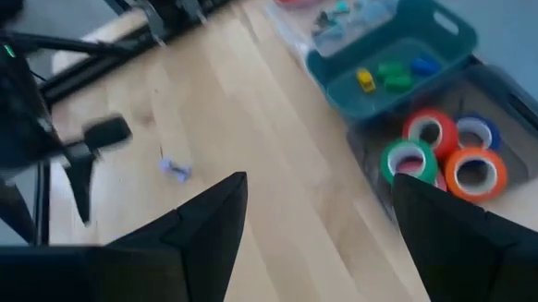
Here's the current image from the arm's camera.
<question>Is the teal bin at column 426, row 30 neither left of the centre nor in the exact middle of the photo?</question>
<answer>yes</answer>
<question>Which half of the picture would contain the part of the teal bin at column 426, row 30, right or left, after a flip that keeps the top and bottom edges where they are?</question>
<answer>left</answer>
